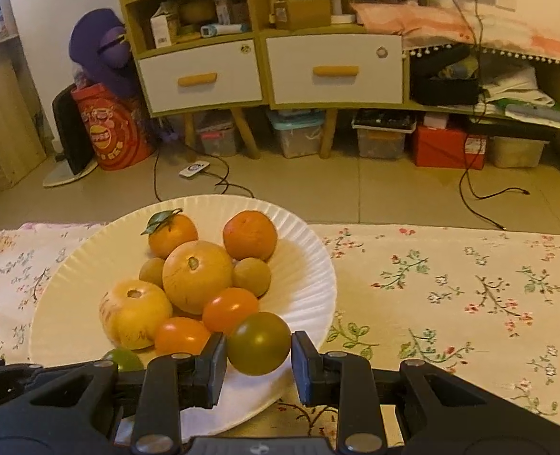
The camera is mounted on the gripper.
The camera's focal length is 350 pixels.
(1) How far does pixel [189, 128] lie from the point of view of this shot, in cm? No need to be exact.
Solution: 110 cm
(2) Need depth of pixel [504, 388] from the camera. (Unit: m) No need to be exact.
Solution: 0.17 m
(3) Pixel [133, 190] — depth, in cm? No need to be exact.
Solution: 107 cm
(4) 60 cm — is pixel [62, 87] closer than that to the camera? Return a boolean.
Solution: False
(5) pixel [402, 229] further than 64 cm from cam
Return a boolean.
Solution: False
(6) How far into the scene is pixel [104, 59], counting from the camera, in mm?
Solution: 965 mm
